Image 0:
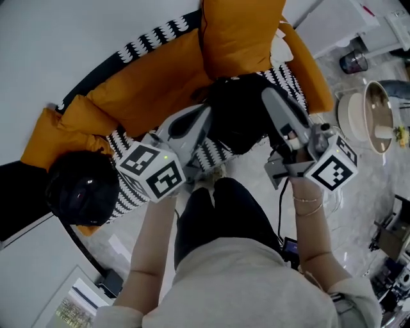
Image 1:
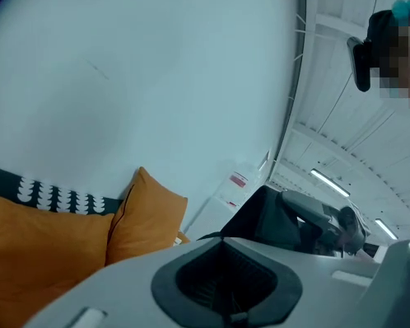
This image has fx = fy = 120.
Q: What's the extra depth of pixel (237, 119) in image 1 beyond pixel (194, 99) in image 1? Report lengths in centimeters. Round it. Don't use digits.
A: Thirty-seven centimetres.
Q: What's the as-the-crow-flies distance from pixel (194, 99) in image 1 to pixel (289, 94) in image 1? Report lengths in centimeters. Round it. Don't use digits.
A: One hundred ninety-six centimetres.
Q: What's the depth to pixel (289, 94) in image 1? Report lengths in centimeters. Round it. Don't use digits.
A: One hundred sixty-four centimetres.
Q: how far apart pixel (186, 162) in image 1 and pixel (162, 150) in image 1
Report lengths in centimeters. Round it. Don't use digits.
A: Twenty centimetres.
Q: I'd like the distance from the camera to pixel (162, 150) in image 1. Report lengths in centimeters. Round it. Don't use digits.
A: Fifty-nine centimetres.
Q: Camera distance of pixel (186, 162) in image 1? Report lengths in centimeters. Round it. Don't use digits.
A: Seventy-six centimetres.
